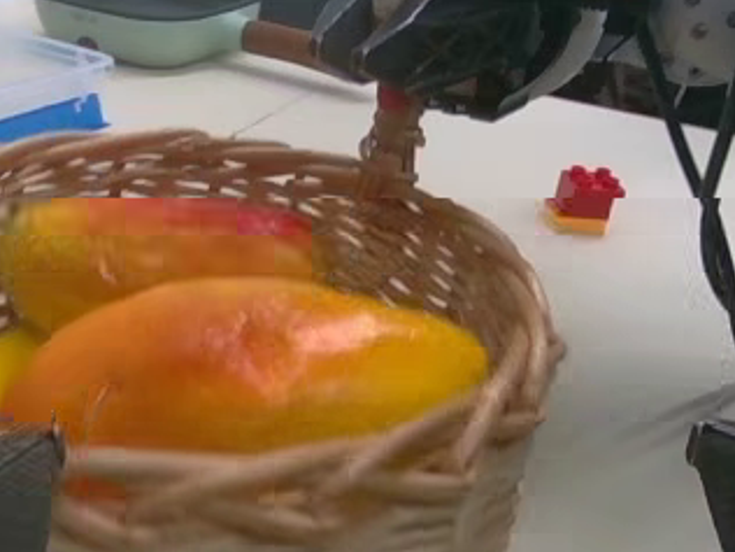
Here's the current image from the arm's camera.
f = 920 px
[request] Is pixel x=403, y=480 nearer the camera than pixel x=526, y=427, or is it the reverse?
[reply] pixel x=403, y=480
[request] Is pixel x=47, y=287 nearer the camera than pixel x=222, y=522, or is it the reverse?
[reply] pixel x=222, y=522
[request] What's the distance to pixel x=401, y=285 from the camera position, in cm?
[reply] 29.7
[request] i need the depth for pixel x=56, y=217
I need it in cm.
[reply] 29.1
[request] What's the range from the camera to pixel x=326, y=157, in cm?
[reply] 31.2
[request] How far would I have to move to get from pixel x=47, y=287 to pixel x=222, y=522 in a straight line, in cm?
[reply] 16.5
